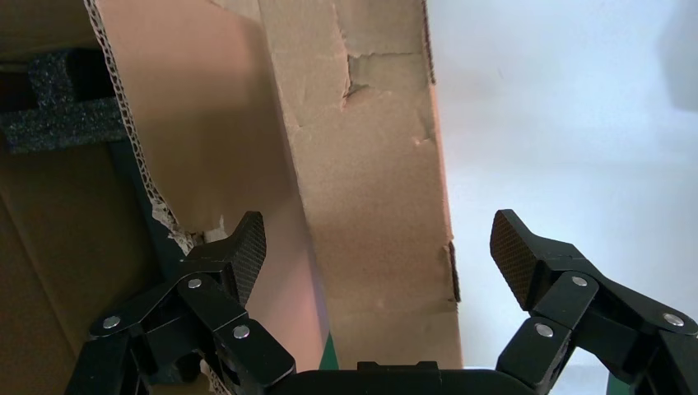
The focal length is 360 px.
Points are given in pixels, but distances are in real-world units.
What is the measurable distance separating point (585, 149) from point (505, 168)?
77 millimetres

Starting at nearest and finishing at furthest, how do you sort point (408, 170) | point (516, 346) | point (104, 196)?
1. point (516, 346)
2. point (408, 170)
3. point (104, 196)

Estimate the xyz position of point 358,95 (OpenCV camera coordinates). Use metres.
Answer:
(0.003, -0.033, 0.112)

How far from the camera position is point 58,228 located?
1.367 ft

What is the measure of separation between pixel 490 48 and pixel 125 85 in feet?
1.000

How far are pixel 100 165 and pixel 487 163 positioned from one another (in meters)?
0.472

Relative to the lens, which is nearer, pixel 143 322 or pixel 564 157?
pixel 143 322

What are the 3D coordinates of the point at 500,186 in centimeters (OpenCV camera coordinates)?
(15.6, -1.6, 36.9)

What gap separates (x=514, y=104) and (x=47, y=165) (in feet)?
1.662

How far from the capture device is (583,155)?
351mm

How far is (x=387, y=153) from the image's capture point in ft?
0.381

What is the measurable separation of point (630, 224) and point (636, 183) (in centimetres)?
4.3

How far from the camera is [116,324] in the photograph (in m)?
0.092

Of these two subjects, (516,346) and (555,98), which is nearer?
(516,346)

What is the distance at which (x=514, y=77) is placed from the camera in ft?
1.111

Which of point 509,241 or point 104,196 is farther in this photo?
point 104,196

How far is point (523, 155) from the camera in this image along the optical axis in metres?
0.358

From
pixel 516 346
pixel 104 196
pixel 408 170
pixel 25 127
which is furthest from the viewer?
pixel 104 196

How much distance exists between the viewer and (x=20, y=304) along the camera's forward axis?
1.261 feet

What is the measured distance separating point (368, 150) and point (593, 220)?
0.353 meters

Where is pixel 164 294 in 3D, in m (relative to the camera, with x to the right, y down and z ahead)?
(-0.055, 0.027, 0.105)

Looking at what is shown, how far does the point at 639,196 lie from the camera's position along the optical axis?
356 mm

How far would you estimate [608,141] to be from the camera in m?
0.345
